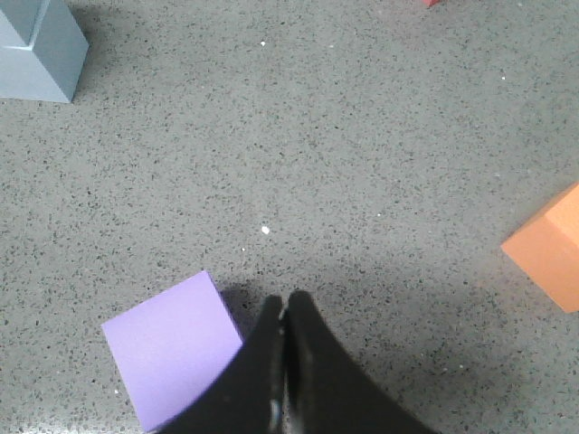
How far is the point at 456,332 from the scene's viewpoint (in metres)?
0.295

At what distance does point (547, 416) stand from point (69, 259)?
327mm

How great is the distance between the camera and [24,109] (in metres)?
0.356

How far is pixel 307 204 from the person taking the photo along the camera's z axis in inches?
12.90

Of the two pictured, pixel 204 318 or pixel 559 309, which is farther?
pixel 559 309

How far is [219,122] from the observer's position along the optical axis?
1.160ft

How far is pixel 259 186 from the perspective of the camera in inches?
13.11

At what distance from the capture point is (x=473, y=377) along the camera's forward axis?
0.284m

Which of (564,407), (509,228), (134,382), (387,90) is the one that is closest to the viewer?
(134,382)

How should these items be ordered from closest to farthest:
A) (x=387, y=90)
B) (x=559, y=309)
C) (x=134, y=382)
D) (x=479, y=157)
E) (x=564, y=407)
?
1. (x=134, y=382)
2. (x=564, y=407)
3. (x=559, y=309)
4. (x=479, y=157)
5. (x=387, y=90)

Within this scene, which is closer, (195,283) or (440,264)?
(195,283)

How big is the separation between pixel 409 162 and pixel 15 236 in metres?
0.291

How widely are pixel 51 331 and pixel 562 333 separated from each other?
334mm

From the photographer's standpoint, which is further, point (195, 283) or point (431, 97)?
point (431, 97)

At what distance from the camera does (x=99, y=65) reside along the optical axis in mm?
373

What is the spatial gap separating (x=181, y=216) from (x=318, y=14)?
21.9cm

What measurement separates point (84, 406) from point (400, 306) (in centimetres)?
20.9

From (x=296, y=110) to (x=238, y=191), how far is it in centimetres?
8.4

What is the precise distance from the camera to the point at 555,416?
276 mm

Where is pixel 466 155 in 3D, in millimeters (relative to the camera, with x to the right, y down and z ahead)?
(138, -40, 345)

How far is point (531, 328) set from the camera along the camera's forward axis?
0.296 m

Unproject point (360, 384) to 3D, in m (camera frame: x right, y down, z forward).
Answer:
(0.012, 0.030, 0.075)

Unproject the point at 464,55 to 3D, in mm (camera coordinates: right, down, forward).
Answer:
(151, -128, 381)
